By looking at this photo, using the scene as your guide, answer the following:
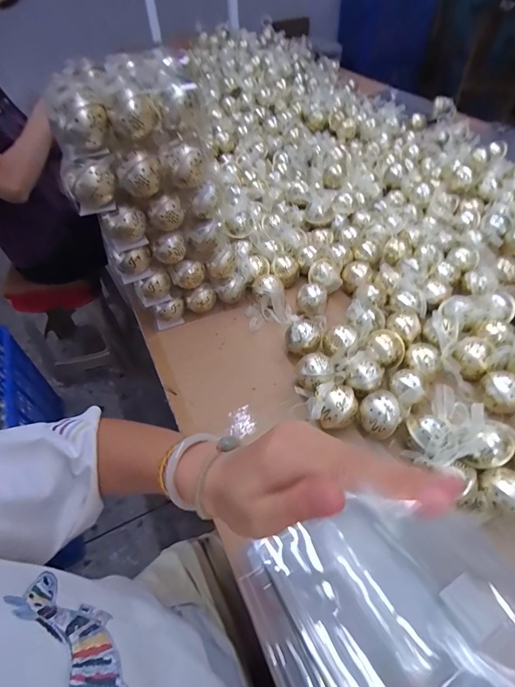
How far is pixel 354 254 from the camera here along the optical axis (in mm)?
682

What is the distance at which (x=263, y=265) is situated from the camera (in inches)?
26.22

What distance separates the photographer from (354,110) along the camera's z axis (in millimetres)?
967

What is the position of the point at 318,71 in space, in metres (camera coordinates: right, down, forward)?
(0.219, -0.972, 1.303)

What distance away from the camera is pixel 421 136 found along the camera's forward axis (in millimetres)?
934

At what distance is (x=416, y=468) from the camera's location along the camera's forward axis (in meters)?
0.415

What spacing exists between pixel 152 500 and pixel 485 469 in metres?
1.082

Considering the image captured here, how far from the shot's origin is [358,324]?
55.4 cm

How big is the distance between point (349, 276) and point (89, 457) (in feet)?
1.643

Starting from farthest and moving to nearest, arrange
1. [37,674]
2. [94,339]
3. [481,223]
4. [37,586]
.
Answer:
1. [94,339]
2. [481,223]
3. [37,586]
4. [37,674]

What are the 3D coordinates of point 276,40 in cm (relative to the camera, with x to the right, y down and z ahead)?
(6.4, -103.6, 124.5)

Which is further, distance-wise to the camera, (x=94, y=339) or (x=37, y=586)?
(x=94, y=339)

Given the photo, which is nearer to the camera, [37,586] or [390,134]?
[37,586]

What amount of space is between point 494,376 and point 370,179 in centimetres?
54.8

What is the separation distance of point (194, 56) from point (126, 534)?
1554 mm

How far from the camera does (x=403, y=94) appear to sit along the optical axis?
1311 mm

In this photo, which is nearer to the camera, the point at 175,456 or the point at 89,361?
the point at 175,456

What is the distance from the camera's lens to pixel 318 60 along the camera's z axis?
134.0 centimetres

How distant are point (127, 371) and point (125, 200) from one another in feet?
4.008

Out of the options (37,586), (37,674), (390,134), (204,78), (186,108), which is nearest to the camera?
(37,674)

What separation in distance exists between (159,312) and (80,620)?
43.7 cm

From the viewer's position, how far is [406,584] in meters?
0.359

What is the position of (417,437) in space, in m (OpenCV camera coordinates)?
(0.190, 0.111, 0.433)
